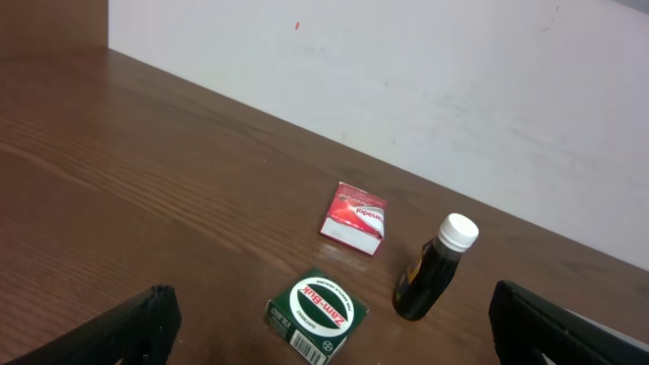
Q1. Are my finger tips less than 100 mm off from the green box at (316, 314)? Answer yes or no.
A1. no

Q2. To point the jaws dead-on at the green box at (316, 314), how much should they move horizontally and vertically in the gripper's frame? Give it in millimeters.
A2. left 8 mm, then down 134 mm

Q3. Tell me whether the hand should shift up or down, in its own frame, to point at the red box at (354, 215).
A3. down

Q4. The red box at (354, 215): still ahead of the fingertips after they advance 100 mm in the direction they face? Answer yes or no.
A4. yes

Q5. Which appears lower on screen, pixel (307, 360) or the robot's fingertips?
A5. pixel (307, 360)

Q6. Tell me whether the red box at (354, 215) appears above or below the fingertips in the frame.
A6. above

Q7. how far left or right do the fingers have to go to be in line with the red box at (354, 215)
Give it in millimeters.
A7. right 30 mm

